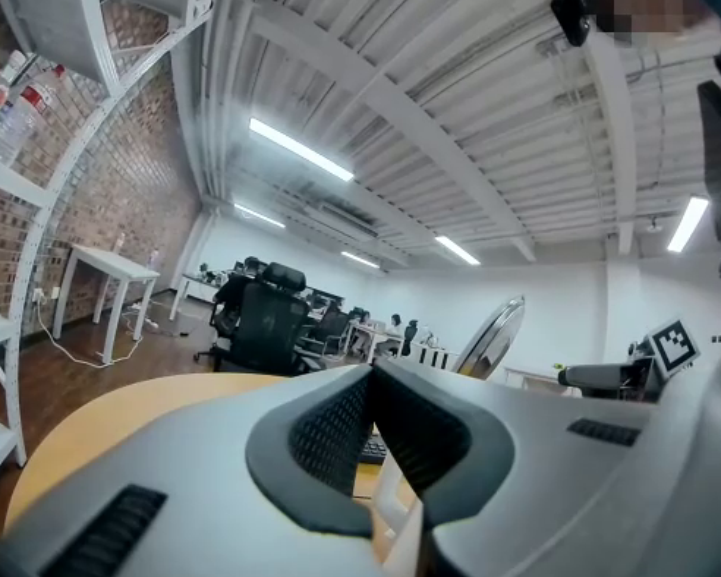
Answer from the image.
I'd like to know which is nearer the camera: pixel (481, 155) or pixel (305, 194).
pixel (481, 155)
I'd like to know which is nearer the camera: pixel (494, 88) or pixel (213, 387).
pixel (213, 387)
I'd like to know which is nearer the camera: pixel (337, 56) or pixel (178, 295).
pixel (337, 56)
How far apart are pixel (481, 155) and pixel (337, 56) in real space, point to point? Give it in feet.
5.7 ft
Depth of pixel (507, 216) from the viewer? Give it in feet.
8.6 ft
